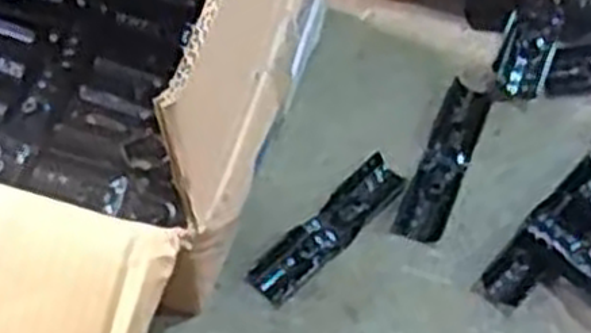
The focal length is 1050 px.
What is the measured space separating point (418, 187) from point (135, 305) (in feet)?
0.815

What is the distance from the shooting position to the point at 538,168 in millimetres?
756

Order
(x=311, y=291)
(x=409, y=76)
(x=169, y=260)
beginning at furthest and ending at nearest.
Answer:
(x=409, y=76) → (x=311, y=291) → (x=169, y=260)

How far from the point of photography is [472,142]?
76.1cm

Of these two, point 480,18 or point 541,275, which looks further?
point 480,18

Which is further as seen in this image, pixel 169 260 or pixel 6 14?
pixel 6 14

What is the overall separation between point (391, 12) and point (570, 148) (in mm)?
169

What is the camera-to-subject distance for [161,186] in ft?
2.298

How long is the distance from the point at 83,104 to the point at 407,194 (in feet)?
0.777

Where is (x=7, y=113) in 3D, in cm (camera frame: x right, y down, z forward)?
(-20.2, -3.8, 72.6)

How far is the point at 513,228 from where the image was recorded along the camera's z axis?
28.79 inches

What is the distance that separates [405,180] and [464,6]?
16.0 centimetres

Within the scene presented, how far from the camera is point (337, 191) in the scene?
2.410 feet

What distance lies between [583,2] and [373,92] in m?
0.164

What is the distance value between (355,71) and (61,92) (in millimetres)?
218

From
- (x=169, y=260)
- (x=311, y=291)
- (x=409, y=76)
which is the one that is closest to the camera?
(x=169, y=260)

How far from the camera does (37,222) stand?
0.571m

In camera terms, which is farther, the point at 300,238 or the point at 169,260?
the point at 300,238

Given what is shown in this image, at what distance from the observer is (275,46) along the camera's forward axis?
624 mm

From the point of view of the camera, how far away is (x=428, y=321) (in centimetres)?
70.1

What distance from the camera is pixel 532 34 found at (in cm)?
77.7

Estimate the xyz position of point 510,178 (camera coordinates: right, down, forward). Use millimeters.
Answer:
(152, 8, 751)

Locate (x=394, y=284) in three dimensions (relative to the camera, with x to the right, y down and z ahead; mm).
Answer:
(67, 80, 712)
